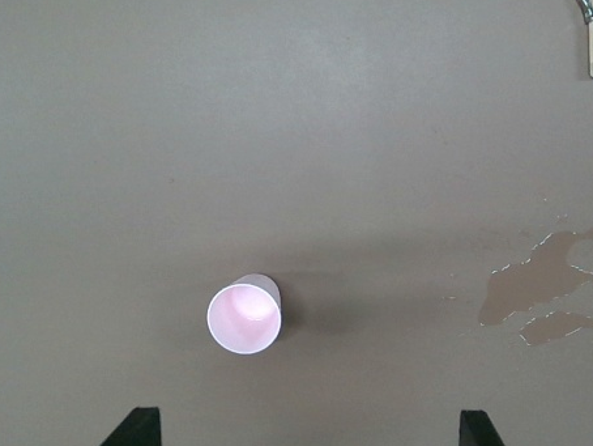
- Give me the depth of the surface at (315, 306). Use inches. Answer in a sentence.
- In camera coordinates, the surface at (315, 306) has a depth of 24.0 in.
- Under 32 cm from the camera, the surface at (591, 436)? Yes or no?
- No
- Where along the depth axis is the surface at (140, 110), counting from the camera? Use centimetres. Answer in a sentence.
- From the viewpoint of this photo, the surface at (140, 110) is 58.6 cm away.
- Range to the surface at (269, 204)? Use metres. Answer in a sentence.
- In camera coordinates, the surface at (269, 204) has a depth of 0.593 m.
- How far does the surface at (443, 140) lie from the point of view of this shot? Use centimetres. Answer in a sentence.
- Measured from the camera, the surface at (443, 140) is 56.6 cm away.
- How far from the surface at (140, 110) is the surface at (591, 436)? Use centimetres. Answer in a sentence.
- A string stretched from the surface at (591, 436) to the surface at (140, 110) would measure 68.2 cm.
